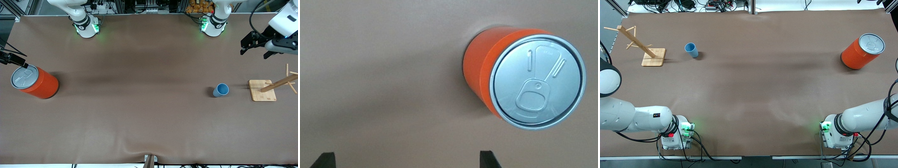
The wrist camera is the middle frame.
Prompt: How much left-right adjustment before the fingers are lined up with the grey pull-tab lid at (536, 84)?
A: 20.5 centimeters to the right
B: 20.5 centimeters to the left
Response: A

Prompt: Along the gripper's pointing direction, would the grey pull-tab lid at (536, 84) lie beyond a 10 centimeters advance?
A: No
B: Yes
Response: B

